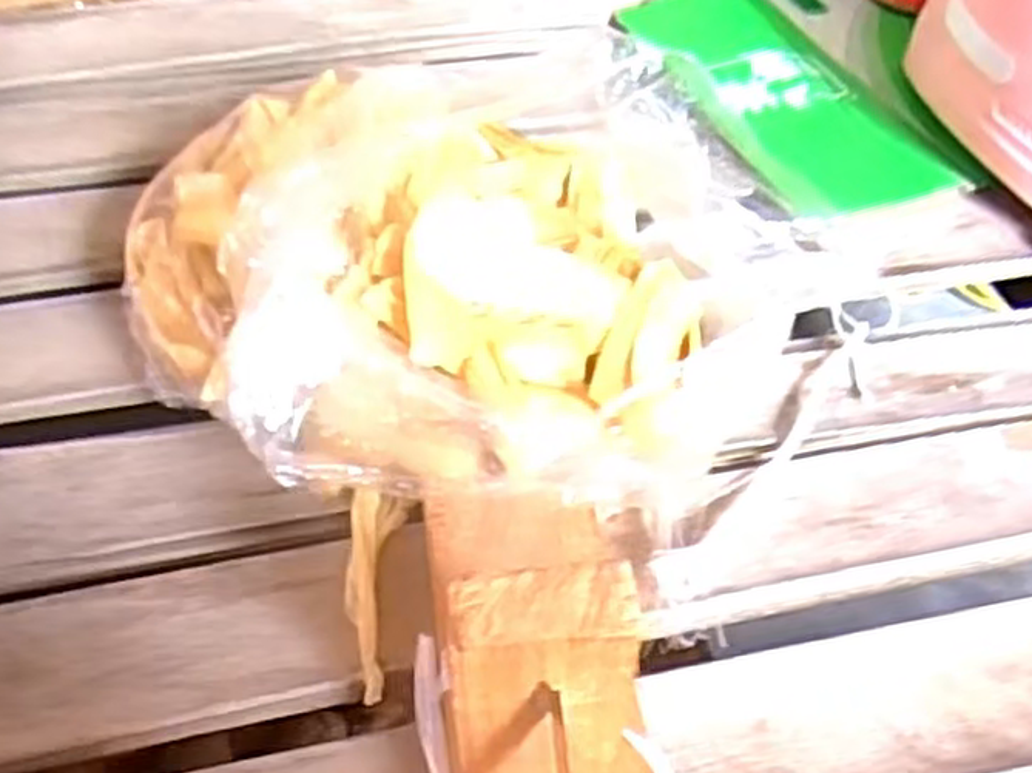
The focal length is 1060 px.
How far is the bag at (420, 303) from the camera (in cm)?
41.1
